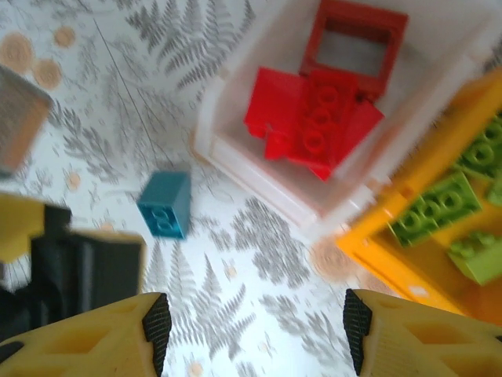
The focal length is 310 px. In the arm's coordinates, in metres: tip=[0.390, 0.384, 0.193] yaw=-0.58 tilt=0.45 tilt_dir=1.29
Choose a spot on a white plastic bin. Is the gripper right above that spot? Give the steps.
White plastic bin: pixel (452, 34)
Spot straight below the gripper: (282, 227)
Gap right in the image ~ 0.114 m
Gap up in the image ~ 0.132 m
Image right, in the arm's axes = (cos(yaw), sin(yaw)) = (cos(-0.58), sin(-0.58)) = (0.836, -0.548)
Image up, in the arm's axes = (-sin(yaw), cos(yaw)) = (0.548, 0.836)
Move = gap right * image right + gap up * image up = 0.114 * (0.836, -0.548) + 0.132 * (0.548, 0.836) = (0.168, 0.048) m
Goal = tip + move = (0.390, 0.384) + (0.168, 0.048) = (0.558, 0.432) m
Length of the move = sqrt(0.168**2 + 0.048**2) = 0.175 m
Lined up (within 0.02 m)? 0.175 >= 0.02, so no
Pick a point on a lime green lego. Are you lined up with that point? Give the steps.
Lime green lego: pixel (450, 200)
Spot straight below the gripper: (282, 227)
Gap right in the image ~ 0.126 m
Gap up in the image ~ 0.024 m
Image right, in the arm's axes = (cos(yaw), sin(yaw)) = (cos(-0.58), sin(-0.58)) = (0.836, -0.548)
Image up, in the arm's axes = (-sin(yaw), cos(yaw)) = (0.548, 0.836)
Move = gap right * image right + gap up * image up = 0.126 * (0.836, -0.548) + 0.024 * (0.548, 0.836) = (0.118, -0.049) m
Goal = tip + move = (0.390, 0.384) + (0.118, -0.049) = (0.508, 0.335) m
Length of the move = sqrt(0.118**2 + (-0.049)**2) = 0.128 m
Lined up (within 0.02 m)? 0.128 >= 0.02, so no
